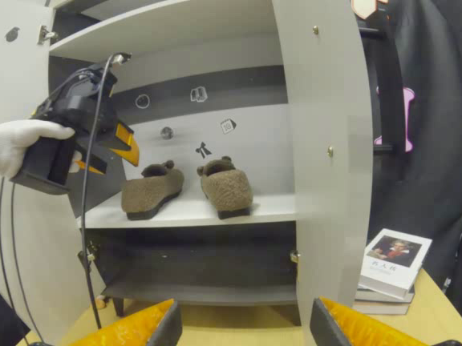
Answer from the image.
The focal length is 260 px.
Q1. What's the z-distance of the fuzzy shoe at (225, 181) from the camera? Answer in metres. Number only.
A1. 0.395

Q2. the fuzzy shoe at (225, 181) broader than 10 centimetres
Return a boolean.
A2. False

